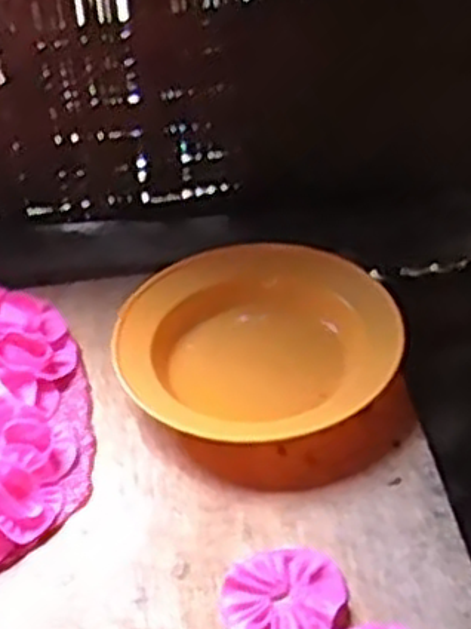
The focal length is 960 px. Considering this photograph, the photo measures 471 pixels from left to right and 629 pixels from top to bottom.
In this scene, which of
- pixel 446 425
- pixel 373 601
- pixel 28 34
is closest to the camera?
pixel 373 601

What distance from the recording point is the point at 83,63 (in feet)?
2.91

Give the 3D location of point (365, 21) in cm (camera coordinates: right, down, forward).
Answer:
(11.6, -26.0, 90.0)

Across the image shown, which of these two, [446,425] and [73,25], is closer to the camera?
[73,25]

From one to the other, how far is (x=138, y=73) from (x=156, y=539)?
45.2 centimetres

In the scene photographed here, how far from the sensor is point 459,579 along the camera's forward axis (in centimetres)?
59.8

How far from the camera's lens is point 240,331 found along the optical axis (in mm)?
780

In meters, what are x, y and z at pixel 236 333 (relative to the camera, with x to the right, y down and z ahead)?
(0.000, 0.016, 0.780)

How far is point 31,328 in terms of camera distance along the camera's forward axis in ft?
2.56

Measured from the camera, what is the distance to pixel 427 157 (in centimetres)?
97.2

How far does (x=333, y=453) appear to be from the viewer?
0.68 meters

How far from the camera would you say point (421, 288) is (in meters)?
1.01

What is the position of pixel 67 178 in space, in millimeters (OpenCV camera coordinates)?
(-165, -132, 962)

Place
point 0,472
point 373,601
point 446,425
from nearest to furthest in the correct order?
point 373,601 < point 0,472 < point 446,425

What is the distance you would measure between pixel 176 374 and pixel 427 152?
0.38m

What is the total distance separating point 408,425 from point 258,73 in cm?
38.8

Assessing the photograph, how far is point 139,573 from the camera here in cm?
62.7

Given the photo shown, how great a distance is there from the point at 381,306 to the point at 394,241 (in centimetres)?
26.4

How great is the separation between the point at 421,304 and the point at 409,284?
0.03 meters

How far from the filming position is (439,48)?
917mm

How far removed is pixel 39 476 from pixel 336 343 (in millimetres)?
256

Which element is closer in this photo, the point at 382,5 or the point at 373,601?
the point at 373,601
